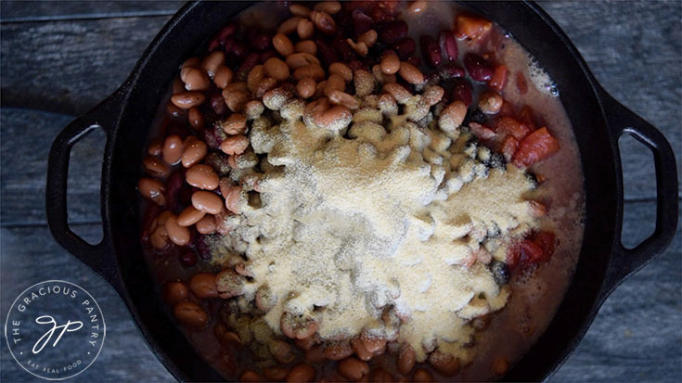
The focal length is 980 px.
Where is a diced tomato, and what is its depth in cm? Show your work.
Position in the image: (535, 148)
Endpoints: (513, 162), (552, 136)
Apparent size = √((552 − 513)² + (162 − 136)²) = 47 px
Real size ≈ 2.4 cm
Distance from the camera = focal length × real size ÷ apparent size = 980 × 2.4 ÷ 47 = 50.0 cm
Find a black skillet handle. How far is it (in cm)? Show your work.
Position in the image: (58, 190)
Endpoints: (81, 116), (81, 261)
Apparent size = 261 − 116 = 145 px
Real size ≈ 7.2 cm
Distance from the camera = focal length × real size ÷ apparent size = 980 × 7.2 ÷ 145 = 48.7 cm
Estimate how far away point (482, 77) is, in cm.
51.3
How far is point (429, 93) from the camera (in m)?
0.492
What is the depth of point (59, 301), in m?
0.571
